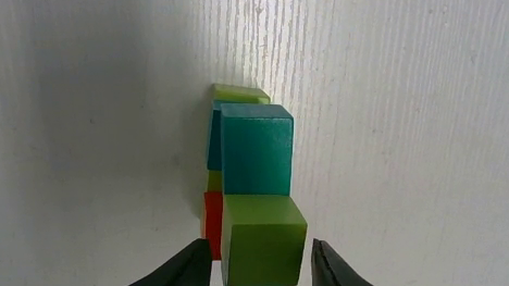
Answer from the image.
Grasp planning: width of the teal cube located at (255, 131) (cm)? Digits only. 2.5
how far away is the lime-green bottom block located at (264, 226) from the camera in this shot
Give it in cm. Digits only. 13.5
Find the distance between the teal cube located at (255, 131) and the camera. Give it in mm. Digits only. 148
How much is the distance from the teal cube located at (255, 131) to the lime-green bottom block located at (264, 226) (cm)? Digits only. 3.5
